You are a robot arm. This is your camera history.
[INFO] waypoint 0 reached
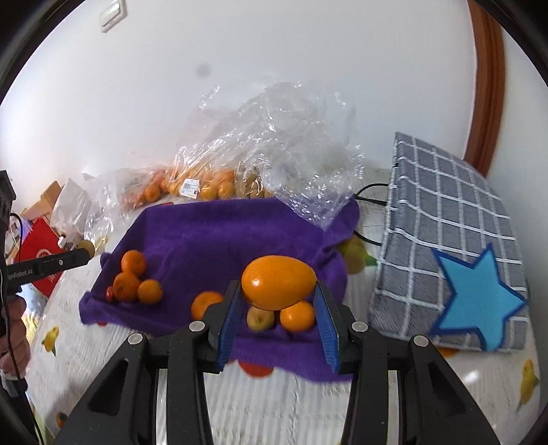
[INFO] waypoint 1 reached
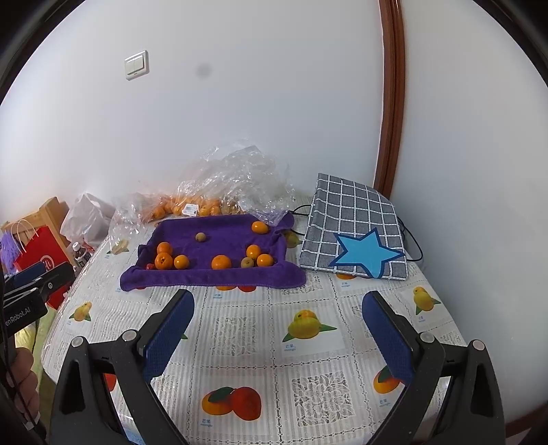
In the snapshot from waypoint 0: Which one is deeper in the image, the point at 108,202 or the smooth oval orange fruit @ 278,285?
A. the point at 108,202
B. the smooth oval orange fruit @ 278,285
A

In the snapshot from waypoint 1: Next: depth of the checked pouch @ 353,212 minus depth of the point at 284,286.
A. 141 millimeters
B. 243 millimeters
A

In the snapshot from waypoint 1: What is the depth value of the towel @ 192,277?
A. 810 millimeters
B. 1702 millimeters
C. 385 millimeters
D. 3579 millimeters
C

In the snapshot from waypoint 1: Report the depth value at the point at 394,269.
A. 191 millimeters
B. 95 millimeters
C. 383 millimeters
C

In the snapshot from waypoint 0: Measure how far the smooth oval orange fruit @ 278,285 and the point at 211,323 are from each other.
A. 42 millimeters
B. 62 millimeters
A

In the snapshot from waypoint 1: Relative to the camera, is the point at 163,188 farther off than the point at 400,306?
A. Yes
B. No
A

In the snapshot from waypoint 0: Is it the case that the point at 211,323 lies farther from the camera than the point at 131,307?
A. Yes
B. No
B

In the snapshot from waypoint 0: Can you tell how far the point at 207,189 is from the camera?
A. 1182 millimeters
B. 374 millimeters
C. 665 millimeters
B

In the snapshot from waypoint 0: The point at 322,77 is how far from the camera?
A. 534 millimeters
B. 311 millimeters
B

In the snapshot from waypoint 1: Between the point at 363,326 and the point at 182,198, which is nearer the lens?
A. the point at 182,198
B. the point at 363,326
B

